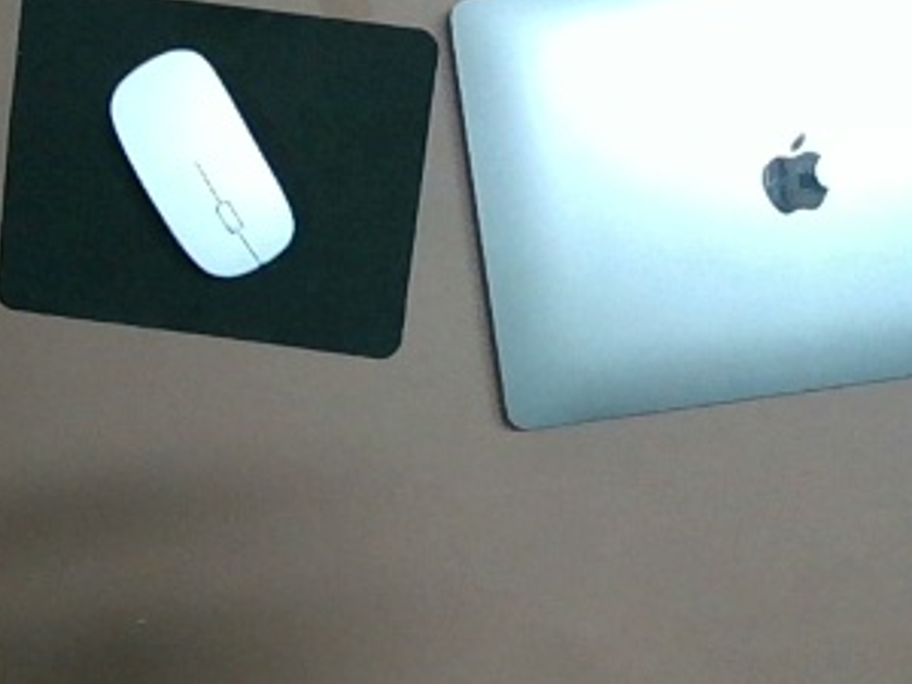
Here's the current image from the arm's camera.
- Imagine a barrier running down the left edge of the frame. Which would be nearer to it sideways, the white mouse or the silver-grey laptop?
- the white mouse
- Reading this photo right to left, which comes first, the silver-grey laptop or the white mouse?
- the silver-grey laptop
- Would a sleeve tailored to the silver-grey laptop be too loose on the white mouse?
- yes
